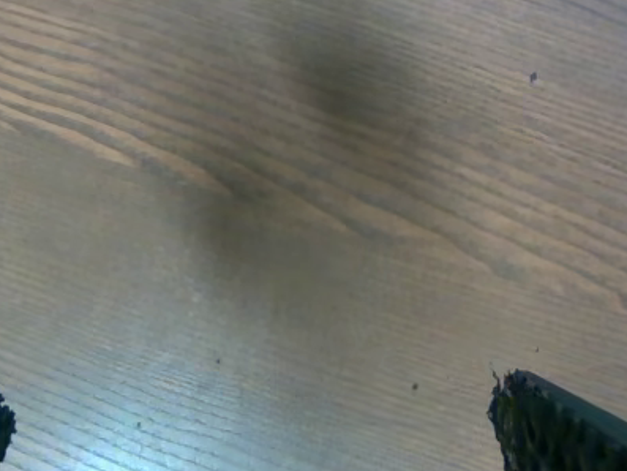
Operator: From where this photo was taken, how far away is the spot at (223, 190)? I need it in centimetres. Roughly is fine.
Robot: It's roughly 30 cm from the lens.
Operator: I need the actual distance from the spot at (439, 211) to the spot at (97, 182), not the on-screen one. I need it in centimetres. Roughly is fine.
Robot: Around 21 cm, point to point.
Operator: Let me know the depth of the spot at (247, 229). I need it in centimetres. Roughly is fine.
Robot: Estimated at 30 cm.
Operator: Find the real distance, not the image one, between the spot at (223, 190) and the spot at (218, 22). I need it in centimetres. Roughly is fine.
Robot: That's roughly 11 cm.
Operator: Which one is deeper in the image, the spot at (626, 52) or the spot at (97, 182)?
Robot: That would be the spot at (626, 52).
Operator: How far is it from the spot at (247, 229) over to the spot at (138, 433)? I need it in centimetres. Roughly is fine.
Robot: It comes to 13 cm.
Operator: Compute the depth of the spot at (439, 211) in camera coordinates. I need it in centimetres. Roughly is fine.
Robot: Around 32 cm.
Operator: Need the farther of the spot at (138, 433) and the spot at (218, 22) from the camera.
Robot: Farther: the spot at (218, 22)
